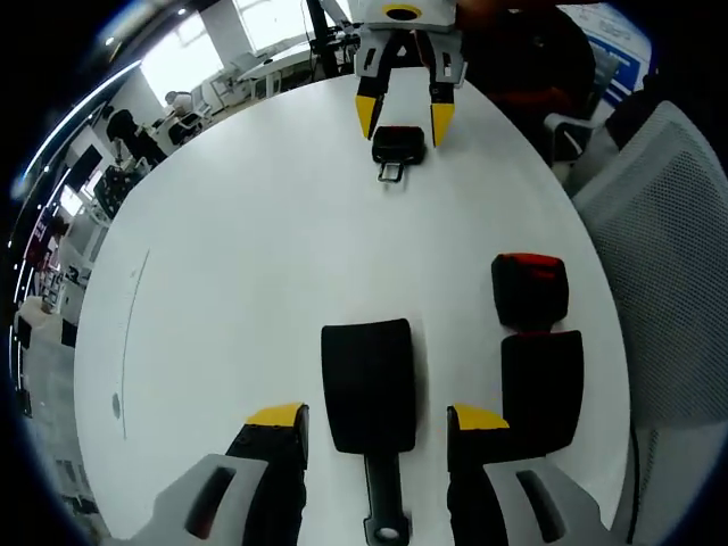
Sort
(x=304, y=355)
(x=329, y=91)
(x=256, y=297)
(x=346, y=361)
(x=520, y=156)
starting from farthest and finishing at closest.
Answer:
(x=329, y=91)
(x=520, y=156)
(x=256, y=297)
(x=304, y=355)
(x=346, y=361)

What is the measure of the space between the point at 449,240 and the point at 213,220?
263mm

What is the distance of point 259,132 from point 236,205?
0.194m

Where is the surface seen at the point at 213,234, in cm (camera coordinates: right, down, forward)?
(-18.3, -6.2, 22.4)

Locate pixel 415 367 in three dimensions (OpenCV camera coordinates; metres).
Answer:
(0.025, 0.049, 0.143)

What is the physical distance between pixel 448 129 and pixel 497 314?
0.230 meters

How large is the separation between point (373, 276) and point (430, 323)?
0.052 metres

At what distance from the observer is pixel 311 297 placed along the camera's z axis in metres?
0.173

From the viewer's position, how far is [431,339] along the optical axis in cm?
14.9

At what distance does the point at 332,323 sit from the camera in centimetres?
16.3

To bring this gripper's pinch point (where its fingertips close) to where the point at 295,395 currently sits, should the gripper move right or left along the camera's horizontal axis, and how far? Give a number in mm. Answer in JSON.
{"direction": "left", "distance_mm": 58}

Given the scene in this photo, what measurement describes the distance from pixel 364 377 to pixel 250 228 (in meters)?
0.187

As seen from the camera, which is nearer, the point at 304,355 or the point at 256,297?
the point at 304,355

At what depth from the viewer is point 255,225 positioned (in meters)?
0.214

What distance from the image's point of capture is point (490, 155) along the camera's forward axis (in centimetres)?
21.0

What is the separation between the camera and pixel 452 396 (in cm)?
13.3

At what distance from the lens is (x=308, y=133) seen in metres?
0.275

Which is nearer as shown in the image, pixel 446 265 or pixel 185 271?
pixel 446 265

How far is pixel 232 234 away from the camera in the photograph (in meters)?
0.216

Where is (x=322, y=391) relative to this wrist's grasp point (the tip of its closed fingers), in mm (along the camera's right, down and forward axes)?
(-38, 8, 30)

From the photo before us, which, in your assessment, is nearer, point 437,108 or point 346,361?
point 346,361

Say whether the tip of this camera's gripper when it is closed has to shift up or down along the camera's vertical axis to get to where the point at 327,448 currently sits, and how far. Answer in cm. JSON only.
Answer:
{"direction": "down", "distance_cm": 4.5}

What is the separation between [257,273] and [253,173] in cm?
16.2

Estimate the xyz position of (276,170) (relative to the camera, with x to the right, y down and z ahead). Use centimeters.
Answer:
(-11.8, -14.4, 24.8)

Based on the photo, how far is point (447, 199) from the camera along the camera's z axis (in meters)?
0.191

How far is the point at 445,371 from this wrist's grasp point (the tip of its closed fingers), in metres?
0.047

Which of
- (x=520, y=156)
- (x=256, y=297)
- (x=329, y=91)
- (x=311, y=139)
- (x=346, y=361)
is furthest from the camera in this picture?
(x=329, y=91)
